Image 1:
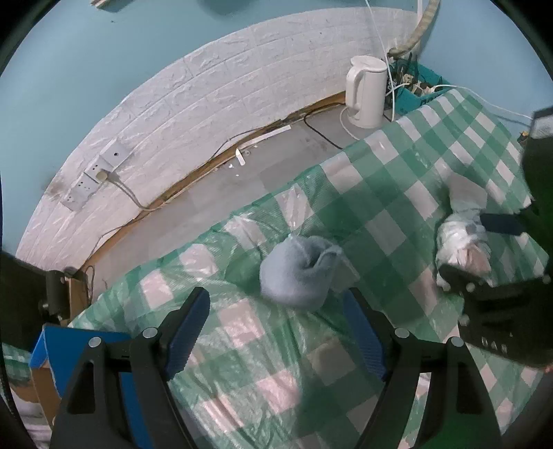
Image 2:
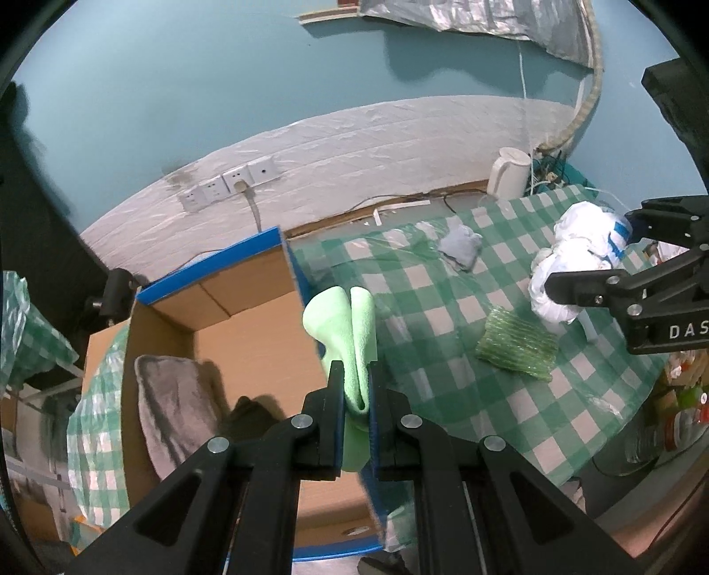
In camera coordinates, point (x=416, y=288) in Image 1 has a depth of 15 cm.
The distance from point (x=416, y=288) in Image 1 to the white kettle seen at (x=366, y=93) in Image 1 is 64 cm.
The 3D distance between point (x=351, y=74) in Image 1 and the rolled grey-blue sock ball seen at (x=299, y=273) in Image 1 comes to 62 cm.
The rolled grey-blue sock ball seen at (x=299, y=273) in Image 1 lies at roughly 12 cm from the camera.
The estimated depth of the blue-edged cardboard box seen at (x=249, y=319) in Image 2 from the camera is 36 cm.
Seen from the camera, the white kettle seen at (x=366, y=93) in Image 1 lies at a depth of 52 cm.
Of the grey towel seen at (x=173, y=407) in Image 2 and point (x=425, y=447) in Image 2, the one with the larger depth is the grey towel seen at (x=173, y=407) in Image 2.
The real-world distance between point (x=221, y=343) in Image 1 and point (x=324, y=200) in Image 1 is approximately 15 cm.
